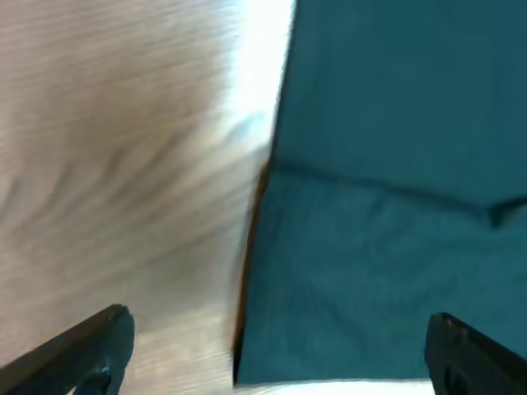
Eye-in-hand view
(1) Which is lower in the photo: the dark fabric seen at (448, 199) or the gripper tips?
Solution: the gripper tips
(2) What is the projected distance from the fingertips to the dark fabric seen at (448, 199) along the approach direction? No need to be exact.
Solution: 150 millimeters
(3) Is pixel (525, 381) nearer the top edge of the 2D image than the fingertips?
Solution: no
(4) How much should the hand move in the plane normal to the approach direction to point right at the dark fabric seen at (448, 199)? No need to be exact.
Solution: right 115 millimeters and down 36 millimeters
